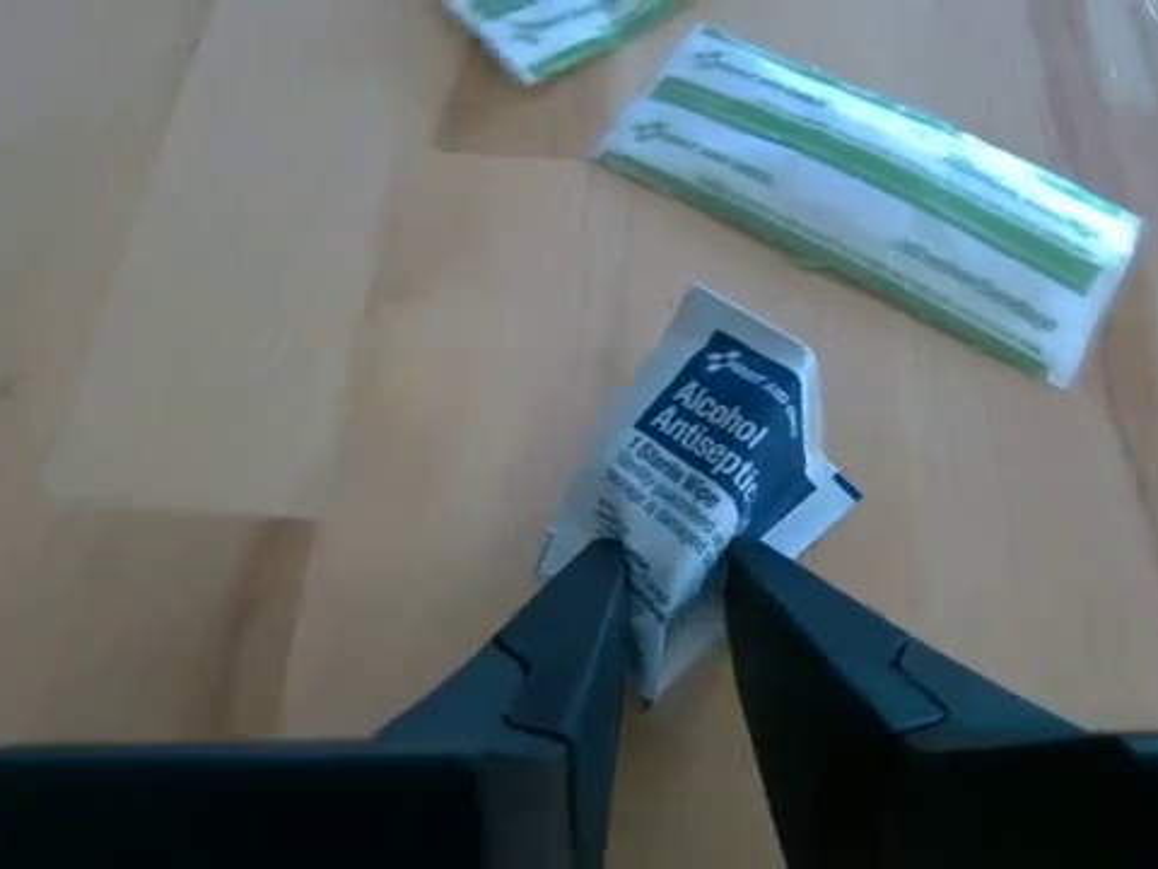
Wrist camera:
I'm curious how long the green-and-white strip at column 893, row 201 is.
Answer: About 8.0 cm
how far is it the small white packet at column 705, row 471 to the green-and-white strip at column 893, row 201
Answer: About 6.2 cm
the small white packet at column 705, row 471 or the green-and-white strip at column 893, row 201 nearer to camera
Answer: The small white packet
